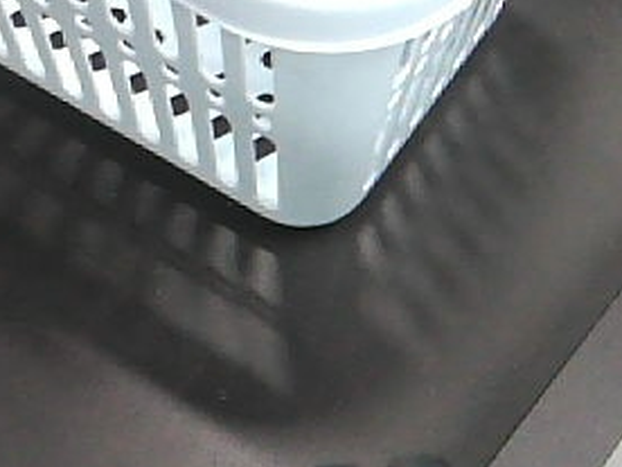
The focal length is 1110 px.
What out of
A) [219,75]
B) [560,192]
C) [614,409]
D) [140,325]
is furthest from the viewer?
[560,192]

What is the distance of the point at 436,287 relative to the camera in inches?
15.30

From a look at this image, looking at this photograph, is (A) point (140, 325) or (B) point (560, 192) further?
(B) point (560, 192)

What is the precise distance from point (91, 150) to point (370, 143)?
11.3 centimetres

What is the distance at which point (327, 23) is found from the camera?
270 mm

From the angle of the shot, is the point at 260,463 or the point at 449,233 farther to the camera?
the point at 449,233

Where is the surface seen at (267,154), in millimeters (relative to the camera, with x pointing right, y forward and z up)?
(-15, 392, 27)

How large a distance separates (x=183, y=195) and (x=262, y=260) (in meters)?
0.039

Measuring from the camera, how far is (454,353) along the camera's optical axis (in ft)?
1.234

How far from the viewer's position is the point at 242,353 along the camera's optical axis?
37.2 cm

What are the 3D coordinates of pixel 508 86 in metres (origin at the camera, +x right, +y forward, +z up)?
(0.078, 0.435, 0.057)

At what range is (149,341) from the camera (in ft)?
1.220

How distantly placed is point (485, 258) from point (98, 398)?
0.465 ft

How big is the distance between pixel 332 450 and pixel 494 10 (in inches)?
7.01

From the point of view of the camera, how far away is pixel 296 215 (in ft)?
1.260

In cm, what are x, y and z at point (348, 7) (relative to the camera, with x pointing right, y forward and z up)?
(0.9, 26.8, 5.4)

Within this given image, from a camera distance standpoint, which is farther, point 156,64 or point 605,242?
point 605,242

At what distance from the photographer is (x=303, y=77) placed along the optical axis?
303mm

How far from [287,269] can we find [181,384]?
55mm

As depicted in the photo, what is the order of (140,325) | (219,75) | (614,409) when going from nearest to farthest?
(614,409)
(219,75)
(140,325)

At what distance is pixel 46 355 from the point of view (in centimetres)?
36.8

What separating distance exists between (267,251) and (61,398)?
0.278ft

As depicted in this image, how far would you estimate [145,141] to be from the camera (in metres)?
0.396
